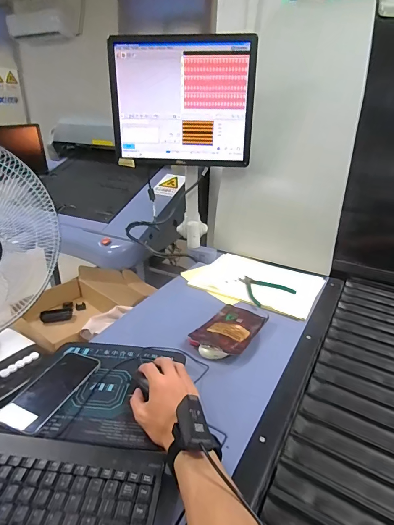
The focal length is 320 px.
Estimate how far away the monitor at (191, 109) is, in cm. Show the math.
Endpoints: (110, 96), (254, 96)
Actual size ≈ 37.8 cm
Size in the image = 254 - 110 = 144 px
Depth = focal length * actual size / size in the image = 320 * 37.8 / 144 = 84.0 cm
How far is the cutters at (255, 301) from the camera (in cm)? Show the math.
Endpoints: (238, 279), (295, 294)
Actual size ≈ 15.3 cm
Size in the image = sqrt((295 - 238)^2 + (294 - 279)^2) = 59 px
Depth = focal length * actual size / size in the image = 320 * 15.3 / 59 = 83.0 cm
